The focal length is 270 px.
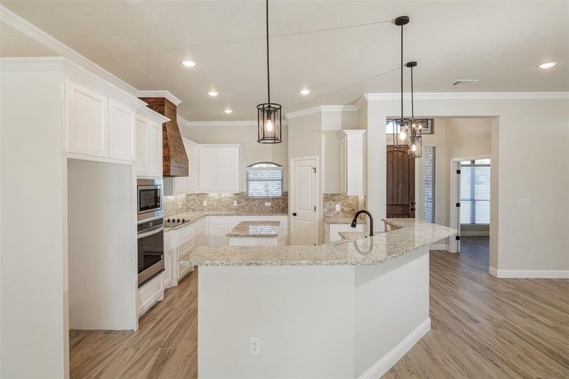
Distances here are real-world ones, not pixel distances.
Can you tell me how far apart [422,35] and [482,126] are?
3858mm

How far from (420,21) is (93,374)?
4.16m

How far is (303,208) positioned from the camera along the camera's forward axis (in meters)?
5.47

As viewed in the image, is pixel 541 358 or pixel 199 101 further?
pixel 199 101

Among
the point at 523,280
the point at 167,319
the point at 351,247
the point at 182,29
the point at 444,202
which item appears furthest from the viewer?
the point at 444,202

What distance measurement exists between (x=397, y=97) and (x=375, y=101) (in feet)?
1.14

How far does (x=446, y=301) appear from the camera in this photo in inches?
141

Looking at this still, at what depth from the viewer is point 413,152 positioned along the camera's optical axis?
10.5 ft

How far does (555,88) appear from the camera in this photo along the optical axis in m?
4.21

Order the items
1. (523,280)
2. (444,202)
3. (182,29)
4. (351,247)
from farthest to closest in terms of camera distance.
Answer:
1. (444,202)
2. (523,280)
3. (182,29)
4. (351,247)

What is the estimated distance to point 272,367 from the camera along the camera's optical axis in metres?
1.90

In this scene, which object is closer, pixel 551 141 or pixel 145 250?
pixel 145 250

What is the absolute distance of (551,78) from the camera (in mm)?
3771

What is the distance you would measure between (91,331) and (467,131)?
712cm

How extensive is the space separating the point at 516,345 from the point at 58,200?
419 cm

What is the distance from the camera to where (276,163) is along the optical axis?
6375 mm

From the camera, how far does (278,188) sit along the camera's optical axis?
6.40m

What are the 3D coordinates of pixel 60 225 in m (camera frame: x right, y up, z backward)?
(-1.65, -0.27, -2.00)

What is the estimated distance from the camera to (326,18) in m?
2.41

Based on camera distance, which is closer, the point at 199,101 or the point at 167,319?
the point at 167,319

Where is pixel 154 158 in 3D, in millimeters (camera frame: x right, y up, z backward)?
(-1684, 405, -3514)

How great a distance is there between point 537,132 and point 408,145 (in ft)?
11.0

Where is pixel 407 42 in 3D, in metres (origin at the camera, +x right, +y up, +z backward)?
(1.28, 1.53, -2.82)
